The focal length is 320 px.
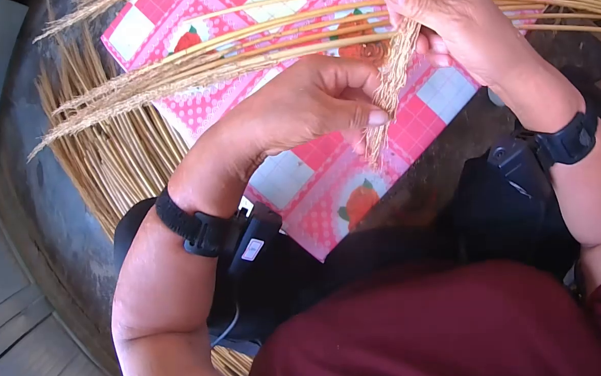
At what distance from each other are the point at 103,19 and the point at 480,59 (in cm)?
92.7

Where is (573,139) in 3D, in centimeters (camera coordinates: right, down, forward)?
(19.8, -3.3, 16.4)

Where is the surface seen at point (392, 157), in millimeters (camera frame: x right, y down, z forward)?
(107, -36, 355)

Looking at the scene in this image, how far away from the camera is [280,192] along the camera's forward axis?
14.66 inches

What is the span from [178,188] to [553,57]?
914 mm

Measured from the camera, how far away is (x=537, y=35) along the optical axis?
0.57 metres

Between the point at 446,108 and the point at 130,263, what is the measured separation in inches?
14.77

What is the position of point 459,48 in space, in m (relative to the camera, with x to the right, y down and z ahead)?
(0.099, -0.090, 0.168)

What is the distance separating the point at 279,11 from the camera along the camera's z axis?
1.105ft

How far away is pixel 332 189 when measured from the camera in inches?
14.51

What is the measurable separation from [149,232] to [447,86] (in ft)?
1.16

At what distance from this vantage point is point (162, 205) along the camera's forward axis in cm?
23.7

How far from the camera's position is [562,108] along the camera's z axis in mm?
157

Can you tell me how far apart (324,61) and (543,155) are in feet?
0.62

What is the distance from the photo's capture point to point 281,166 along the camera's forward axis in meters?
0.37

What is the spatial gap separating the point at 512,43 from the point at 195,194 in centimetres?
24.8

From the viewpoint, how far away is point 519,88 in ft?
0.54

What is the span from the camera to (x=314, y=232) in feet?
1.25
